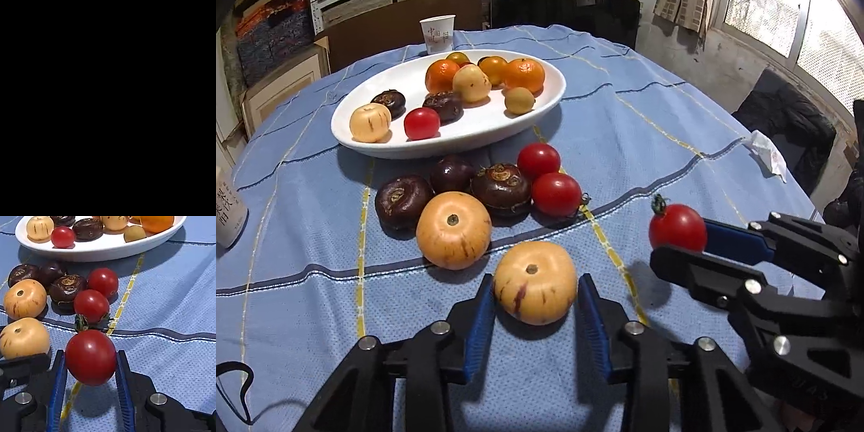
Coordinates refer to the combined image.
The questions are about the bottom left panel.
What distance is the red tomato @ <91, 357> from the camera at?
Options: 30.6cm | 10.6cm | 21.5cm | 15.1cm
10.6cm
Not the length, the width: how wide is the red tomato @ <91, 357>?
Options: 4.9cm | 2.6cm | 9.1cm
2.6cm
